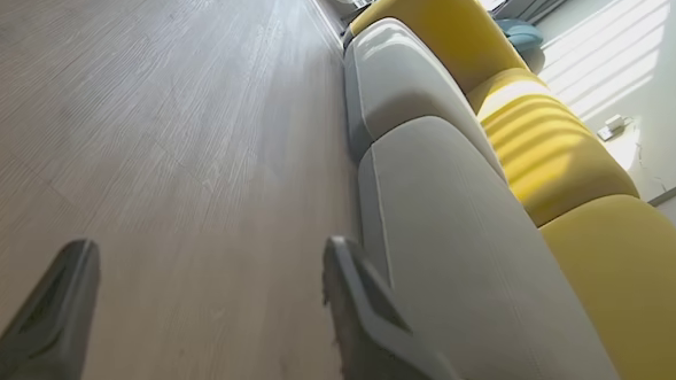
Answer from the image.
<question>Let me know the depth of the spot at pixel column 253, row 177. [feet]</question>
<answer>I'd estimate 4.4 feet.</answer>
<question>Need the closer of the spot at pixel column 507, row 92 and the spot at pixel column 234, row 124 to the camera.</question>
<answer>The spot at pixel column 234, row 124, I think.</answer>
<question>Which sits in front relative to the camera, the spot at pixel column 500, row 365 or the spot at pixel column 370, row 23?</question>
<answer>It looks like the spot at pixel column 500, row 365 is nearer.</answer>
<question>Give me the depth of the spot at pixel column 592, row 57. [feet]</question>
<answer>It's 11.0 feet away.</answer>
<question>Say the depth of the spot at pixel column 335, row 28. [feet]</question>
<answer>Maybe 11.4 feet.</answer>
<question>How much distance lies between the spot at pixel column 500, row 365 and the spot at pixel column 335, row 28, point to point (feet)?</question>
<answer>roughly 9.2 feet</answer>
